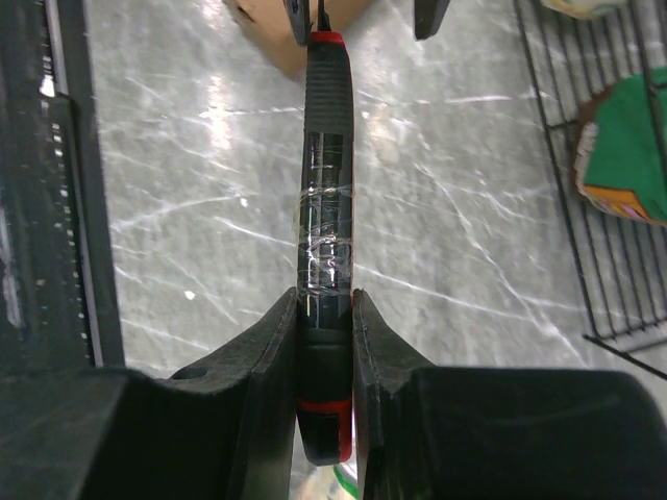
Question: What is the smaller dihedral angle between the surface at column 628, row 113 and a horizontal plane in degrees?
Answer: Roughly 88°.

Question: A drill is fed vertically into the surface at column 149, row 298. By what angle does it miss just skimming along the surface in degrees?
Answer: Roughly 90°.

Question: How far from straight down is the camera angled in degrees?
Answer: Roughly 6°.

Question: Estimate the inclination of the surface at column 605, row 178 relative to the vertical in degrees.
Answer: Roughly 4°.

